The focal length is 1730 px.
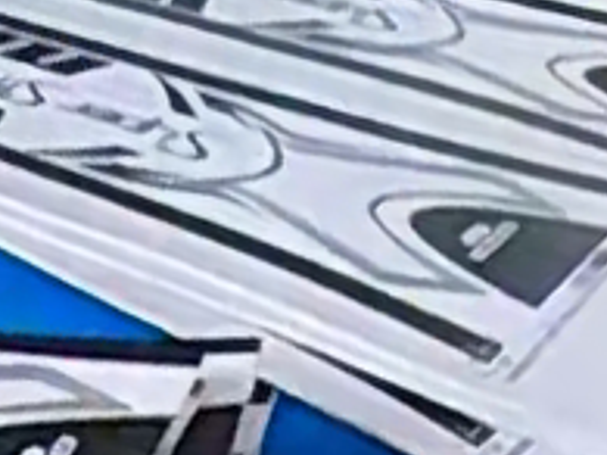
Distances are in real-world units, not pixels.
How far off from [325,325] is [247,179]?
0.09m

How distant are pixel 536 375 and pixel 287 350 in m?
0.06

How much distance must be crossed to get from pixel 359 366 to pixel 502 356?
1.44 inches

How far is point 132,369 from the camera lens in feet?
1.35

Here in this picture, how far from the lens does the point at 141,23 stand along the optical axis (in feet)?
2.01

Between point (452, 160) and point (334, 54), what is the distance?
86 mm

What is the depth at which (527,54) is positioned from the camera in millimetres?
588

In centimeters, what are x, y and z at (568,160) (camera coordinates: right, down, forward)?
(7.9, -2.0, 52.8)

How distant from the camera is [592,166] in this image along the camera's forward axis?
52.2 centimetres

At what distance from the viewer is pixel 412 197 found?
0.51 metres

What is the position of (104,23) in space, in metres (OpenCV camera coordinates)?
(-0.070, -0.072, 0.605)

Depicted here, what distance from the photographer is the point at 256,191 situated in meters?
0.52

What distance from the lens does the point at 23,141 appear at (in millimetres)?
549

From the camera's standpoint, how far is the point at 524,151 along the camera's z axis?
537 millimetres

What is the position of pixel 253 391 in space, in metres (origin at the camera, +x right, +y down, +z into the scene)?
(-0.012, 0.039, 0.417)

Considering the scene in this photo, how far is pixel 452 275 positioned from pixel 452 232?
23 millimetres

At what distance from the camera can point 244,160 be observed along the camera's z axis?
0.53 m

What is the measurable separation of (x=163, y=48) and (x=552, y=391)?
8.66 inches
